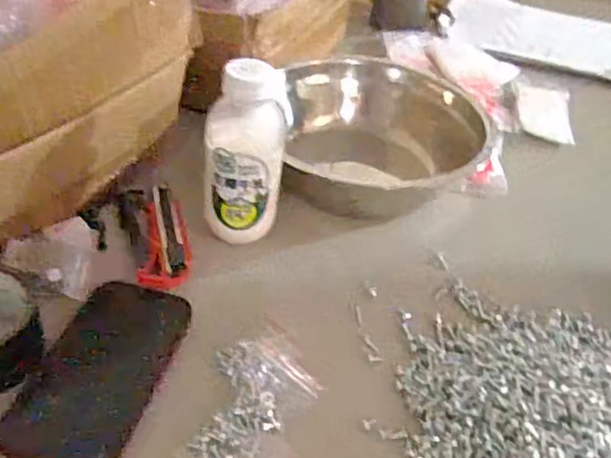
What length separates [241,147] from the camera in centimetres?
53.5

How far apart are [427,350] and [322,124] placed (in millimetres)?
310

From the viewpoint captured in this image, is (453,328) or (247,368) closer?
(247,368)

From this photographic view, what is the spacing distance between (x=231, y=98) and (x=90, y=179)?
0.153 meters

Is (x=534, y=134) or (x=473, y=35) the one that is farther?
(x=473, y=35)

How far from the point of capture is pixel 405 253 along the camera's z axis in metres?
0.638

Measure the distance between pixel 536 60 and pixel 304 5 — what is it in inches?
15.07

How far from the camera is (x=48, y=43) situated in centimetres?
46.6

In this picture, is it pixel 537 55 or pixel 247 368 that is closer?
pixel 247 368

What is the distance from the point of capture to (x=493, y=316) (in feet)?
1.769

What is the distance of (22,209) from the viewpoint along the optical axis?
51.1cm

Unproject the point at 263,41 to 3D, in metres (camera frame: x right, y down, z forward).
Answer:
(-0.046, -0.202, 0.707)

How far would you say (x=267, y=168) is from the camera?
54.5cm

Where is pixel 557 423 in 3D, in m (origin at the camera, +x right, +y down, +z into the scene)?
(0.162, 0.125, 0.412)

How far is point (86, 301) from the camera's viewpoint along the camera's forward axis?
1.615 ft

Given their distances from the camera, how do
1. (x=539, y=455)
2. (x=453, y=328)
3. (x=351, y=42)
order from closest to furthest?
(x=539, y=455)
(x=453, y=328)
(x=351, y=42)

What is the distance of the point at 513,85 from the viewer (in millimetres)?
878

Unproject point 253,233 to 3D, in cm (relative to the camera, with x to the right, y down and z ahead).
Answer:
(-4.7, 0.5, 57.0)

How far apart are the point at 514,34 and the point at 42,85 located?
31.07 inches

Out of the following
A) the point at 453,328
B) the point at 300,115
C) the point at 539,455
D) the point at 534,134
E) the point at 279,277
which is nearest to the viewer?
the point at 539,455

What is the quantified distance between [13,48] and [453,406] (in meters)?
0.390

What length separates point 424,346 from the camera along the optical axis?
0.505 metres

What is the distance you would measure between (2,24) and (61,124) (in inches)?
3.55
